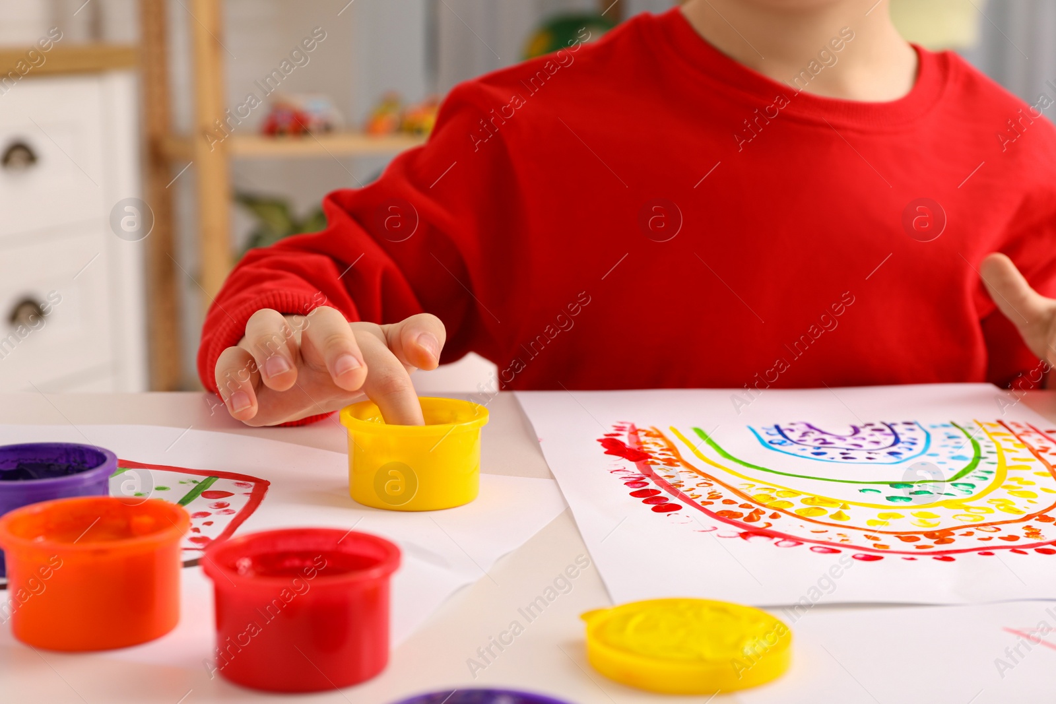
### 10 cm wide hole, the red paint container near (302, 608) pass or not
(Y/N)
Y

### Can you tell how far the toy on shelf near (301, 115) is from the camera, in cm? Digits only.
179.4

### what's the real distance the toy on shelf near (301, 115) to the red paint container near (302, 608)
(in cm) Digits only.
133.9

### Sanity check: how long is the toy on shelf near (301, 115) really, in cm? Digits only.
8.3

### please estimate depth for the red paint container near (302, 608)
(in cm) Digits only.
51.0

